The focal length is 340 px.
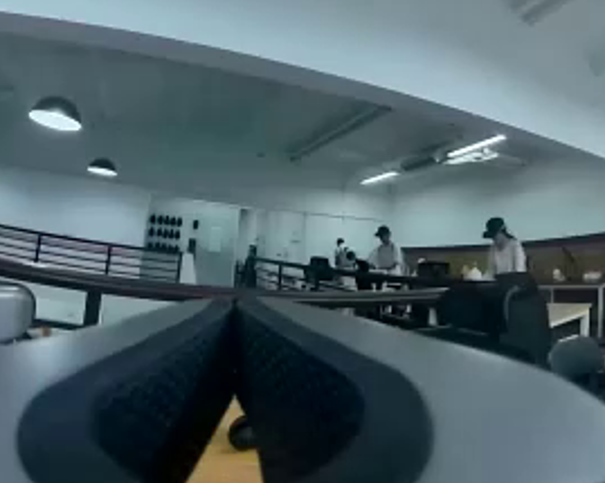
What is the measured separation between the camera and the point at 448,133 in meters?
5.074

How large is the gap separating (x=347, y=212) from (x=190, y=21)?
5497 millimetres

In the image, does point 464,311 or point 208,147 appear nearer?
point 464,311

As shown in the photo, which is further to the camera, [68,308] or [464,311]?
[68,308]

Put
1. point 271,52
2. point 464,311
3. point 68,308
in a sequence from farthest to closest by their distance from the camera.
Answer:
point 68,308 → point 271,52 → point 464,311

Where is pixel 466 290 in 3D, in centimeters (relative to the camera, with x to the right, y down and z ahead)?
(59.4, 19.8, 126.5)

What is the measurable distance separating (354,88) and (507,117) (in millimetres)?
1312

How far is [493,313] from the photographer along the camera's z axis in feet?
3.672

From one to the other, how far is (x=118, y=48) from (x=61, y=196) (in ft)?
16.440

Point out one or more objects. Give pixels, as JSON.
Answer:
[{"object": "case", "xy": [241, 434]}]

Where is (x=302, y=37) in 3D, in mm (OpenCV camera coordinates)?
(35, -1113, 1656)

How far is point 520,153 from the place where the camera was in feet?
15.015

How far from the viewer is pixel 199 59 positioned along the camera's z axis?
5.091 ft

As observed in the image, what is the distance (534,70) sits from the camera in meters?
2.570

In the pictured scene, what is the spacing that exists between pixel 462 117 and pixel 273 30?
1.466 m

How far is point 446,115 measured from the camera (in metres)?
2.212

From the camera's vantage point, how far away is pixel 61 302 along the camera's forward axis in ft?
17.006

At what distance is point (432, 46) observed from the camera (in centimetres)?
207.4
